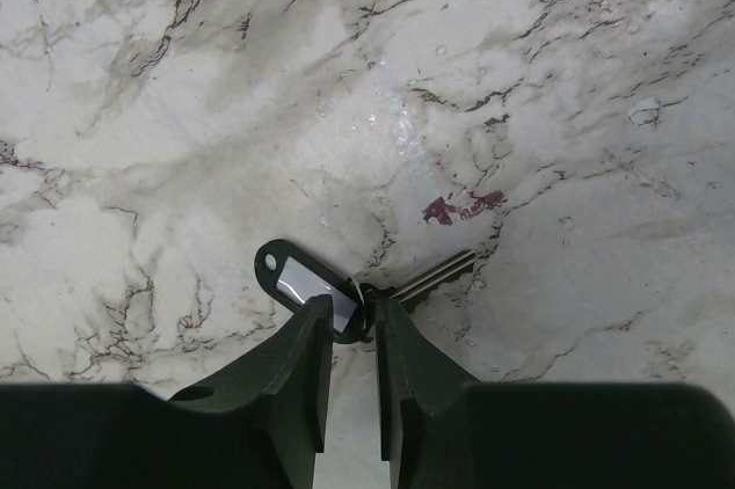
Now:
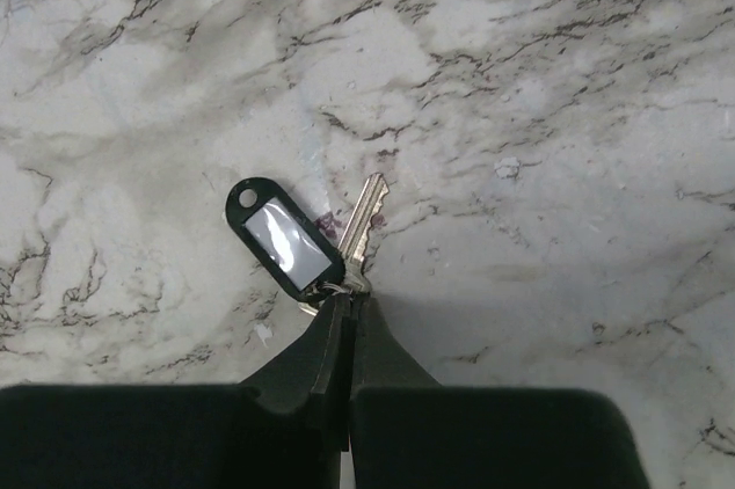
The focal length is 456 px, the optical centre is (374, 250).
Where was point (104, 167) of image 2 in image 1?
[186, 192]
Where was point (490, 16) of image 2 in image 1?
out of view
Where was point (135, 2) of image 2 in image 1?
[175, 6]
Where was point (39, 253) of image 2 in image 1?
[144, 288]
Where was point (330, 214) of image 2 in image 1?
[441, 200]
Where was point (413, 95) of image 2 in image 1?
[517, 48]
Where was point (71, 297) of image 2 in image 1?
[185, 325]
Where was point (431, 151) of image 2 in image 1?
[548, 109]
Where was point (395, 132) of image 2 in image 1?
[502, 96]
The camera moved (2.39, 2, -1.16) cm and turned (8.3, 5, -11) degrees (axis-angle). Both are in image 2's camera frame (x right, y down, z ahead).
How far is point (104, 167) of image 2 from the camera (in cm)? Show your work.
In image 1: (186, 192)
Lens distortion: small
Without the rotation = (186, 192) rotated by (-8.3, -5, 11) degrees = (150, 218)
Shift in y = 218 - 167 = 51 px
Pixels from centre = 218 - 250 = -32 px
Depth = (focal length × move down - pixels from centre × move ahead) / shift = (456 × 2 - (-32) × (-1.16)) / 51 = (912 - 37.12) / 51 = 874.88 / 51 = 17.2 cm
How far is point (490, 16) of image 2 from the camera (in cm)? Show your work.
In image 1: out of view, so can't triangulate
Depth ≈ 13.9 cm
